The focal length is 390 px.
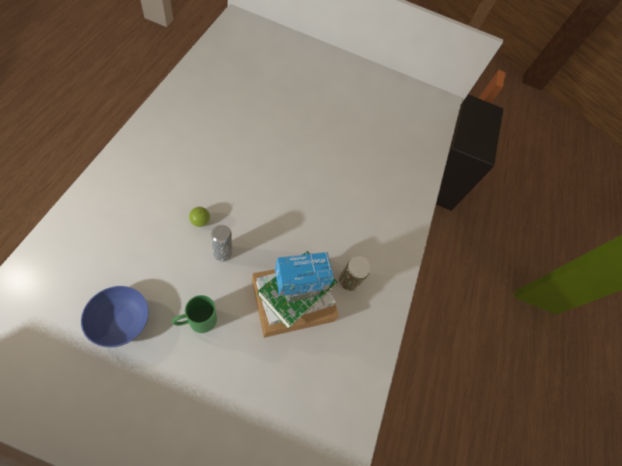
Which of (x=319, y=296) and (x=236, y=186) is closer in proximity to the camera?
(x=319, y=296)

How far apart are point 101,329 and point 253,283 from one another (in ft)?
1.296

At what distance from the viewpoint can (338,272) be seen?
1.168m

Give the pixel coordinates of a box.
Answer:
(303, 273)

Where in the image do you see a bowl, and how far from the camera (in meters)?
[114,316], 0.999 meters

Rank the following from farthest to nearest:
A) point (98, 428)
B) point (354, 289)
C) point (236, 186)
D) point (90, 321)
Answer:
point (236, 186)
point (354, 289)
point (90, 321)
point (98, 428)

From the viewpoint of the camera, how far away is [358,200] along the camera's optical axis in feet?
4.269

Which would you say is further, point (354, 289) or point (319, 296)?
point (354, 289)

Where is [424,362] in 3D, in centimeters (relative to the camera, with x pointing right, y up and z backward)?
(56.0, -64.1, -192.0)

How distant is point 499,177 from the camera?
8.473 ft

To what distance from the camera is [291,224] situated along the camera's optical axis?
47.87 inches

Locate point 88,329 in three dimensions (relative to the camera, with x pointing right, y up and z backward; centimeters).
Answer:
(-54.5, -23.7, -94.9)

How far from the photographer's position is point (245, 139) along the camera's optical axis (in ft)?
4.395

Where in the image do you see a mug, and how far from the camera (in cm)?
(198,313), 103.9 cm

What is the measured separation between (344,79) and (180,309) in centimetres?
108.9

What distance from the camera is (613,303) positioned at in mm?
2273

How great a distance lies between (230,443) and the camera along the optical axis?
917 millimetres

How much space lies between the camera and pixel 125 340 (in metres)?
0.963

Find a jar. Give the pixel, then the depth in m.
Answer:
(354, 272), 1.047 m

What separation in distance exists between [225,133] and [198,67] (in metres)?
0.330

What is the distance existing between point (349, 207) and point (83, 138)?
67.91 inches
